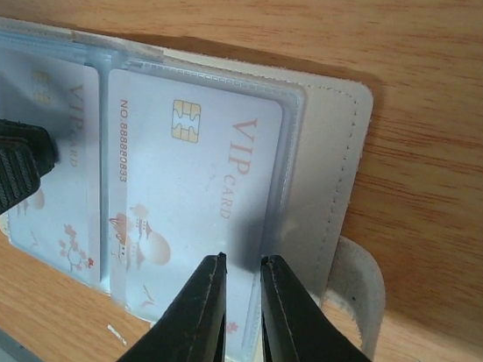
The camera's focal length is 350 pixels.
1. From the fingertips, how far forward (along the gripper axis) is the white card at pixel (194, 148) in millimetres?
14
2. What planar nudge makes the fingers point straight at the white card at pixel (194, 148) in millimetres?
left by 14; up by 31
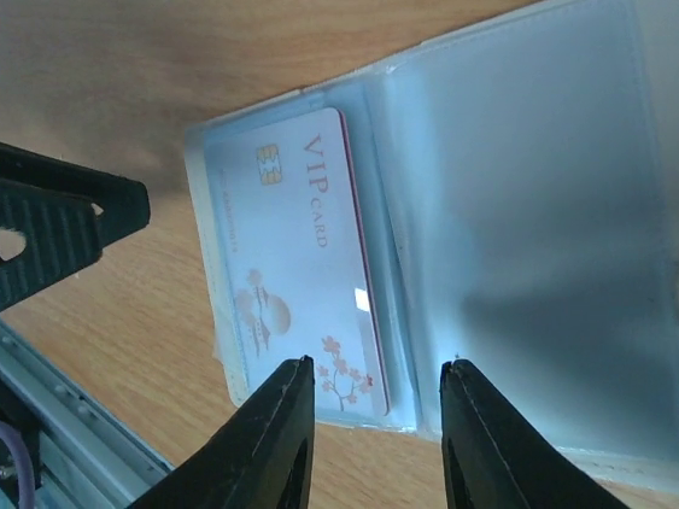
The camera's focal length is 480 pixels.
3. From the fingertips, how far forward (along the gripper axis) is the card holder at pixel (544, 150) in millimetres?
28
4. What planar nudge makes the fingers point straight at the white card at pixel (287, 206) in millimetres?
left by 26; up by 14
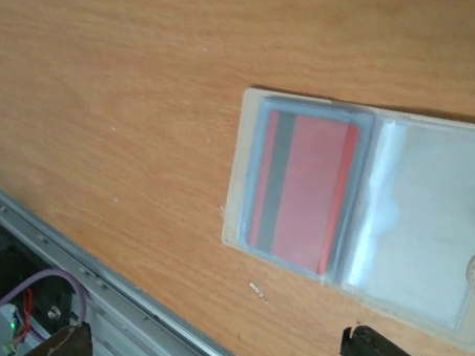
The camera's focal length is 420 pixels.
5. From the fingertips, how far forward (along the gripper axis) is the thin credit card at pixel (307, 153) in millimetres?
147
